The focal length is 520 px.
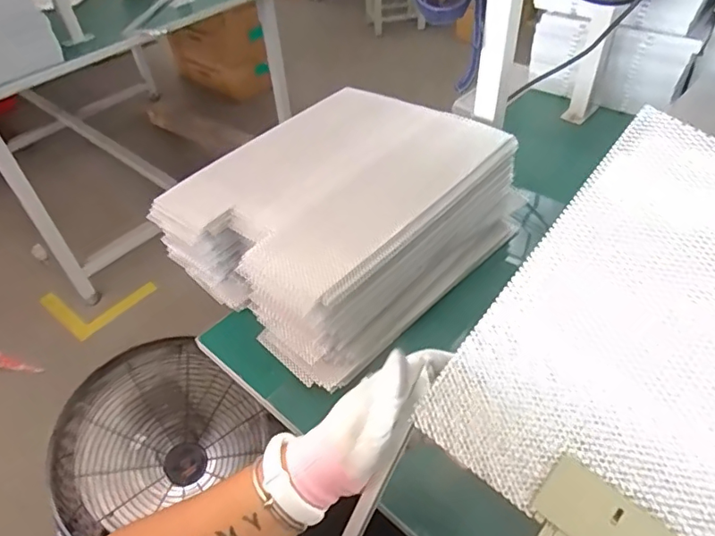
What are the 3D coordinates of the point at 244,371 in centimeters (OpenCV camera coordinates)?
(-14.4, 13.2, 67.0)

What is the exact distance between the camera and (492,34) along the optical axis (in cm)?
60.7

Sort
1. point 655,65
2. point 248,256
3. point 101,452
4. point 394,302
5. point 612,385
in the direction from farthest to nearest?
point 101,452 → point 655,65 → point 394,302 → point 248,256 → point 612,385

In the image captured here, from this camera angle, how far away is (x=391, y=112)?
68.1 centimetres

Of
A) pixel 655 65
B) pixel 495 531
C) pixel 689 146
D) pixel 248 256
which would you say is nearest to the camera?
pixel 689 146

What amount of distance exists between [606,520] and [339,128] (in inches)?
20.55

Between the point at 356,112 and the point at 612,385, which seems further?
the point at 356,112

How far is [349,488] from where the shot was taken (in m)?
0.395

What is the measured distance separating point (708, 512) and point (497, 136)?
442 millimetres

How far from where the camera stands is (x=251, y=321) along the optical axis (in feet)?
2.198

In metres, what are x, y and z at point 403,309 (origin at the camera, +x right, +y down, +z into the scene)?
(0.052, 0.047, 0.597)

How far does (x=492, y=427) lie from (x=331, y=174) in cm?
36.0

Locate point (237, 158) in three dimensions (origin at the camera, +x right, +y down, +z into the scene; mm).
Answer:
(-151, -137, 657)

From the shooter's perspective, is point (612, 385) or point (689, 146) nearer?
point (612, 385)

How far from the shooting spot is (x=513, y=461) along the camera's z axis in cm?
35.3

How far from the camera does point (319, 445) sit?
37.9 centimetres

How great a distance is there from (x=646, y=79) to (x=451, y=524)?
0.756 meters

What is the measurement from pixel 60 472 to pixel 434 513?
2.190 feet

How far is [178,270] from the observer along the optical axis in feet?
5.805

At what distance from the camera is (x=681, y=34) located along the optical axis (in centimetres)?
80.2

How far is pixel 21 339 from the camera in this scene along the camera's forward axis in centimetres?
168.1

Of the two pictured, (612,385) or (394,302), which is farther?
(394,302)

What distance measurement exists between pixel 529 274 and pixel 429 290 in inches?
9.42
